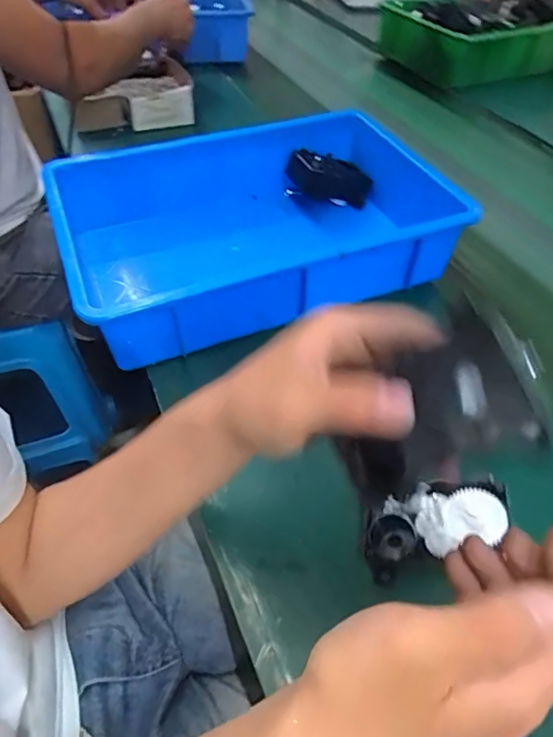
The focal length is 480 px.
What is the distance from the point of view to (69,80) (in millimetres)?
676

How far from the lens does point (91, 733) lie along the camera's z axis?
1.159 ft

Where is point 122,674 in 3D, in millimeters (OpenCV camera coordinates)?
(-121, 241, 380)

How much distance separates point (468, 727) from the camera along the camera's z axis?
18.0 centimetres

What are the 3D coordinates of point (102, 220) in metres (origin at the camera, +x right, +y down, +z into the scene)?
(-0.212, -0.181, 0.591)

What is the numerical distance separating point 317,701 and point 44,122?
1199 millimetres

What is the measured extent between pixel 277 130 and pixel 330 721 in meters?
0.620

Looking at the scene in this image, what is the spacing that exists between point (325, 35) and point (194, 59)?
532 millimetres

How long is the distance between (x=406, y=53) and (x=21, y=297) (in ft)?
3.166

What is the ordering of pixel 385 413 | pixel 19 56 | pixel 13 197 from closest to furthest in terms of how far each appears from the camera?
1. pixel 385 413
2. pixel 19 56
3. pixel 13 197

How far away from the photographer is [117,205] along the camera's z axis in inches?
23.36

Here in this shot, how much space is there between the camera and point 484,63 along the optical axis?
3.163 ft

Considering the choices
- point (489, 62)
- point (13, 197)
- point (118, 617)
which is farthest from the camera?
point (489, 62)

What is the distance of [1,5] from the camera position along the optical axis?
23.75 inches

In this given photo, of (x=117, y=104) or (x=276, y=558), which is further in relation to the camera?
(x=117, y=104)

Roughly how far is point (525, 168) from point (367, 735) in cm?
86.5

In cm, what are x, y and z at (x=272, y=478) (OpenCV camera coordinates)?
(-0.3, 9.3, 41.1)

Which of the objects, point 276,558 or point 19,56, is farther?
point 19,56

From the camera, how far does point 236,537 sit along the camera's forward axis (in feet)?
1.258

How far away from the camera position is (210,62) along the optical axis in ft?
3.334

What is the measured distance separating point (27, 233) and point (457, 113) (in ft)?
2.783

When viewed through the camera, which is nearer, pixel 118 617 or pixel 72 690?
pixel 72 690

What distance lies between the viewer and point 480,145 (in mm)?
836
